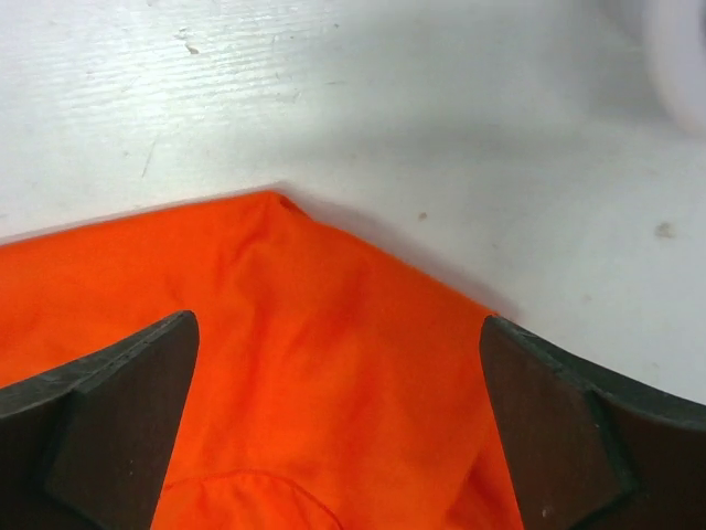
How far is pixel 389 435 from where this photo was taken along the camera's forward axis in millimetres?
258

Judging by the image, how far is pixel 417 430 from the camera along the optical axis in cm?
25.7

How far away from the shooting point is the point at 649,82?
0.715ft

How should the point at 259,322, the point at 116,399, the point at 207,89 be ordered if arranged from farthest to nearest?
the point at 259,322 → the point at 207,89 → the point at 116,399

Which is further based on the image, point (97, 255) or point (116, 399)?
point (97, 255)

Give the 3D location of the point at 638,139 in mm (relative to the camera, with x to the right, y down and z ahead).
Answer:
(136, -60, 228)

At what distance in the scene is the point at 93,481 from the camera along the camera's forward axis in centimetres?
8.6

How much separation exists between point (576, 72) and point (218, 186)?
0.560 feet

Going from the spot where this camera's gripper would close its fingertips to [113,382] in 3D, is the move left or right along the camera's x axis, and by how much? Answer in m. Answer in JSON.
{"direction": "left", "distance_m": 0.042}

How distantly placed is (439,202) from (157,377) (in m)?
0.159

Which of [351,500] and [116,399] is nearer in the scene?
[116,399]

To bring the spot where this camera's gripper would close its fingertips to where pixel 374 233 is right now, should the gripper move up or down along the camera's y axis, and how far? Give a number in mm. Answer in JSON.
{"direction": "up", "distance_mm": 34}

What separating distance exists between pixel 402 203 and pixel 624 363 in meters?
0.165

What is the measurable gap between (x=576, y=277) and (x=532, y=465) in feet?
0.554

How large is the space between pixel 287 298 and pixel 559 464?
0.167m

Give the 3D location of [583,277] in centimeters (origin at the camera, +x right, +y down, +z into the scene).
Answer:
(12.2, 0.7, 25.4)

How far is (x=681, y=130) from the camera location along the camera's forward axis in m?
0.227

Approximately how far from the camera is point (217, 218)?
228 millimetres

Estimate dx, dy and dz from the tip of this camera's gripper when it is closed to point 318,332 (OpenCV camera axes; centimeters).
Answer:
(-1.3, 1.7, 10.1)

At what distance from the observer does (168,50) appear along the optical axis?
200 mm

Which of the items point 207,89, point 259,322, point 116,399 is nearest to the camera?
point 116,399

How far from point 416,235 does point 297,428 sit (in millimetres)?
122

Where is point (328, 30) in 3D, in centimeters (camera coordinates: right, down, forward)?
(-1.1, -9.9, 20.2)

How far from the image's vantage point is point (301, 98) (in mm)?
211

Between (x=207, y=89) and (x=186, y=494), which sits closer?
(x=207, y=89)

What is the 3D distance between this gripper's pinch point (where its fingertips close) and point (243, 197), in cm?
10.2

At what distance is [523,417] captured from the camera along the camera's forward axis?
0.372ft
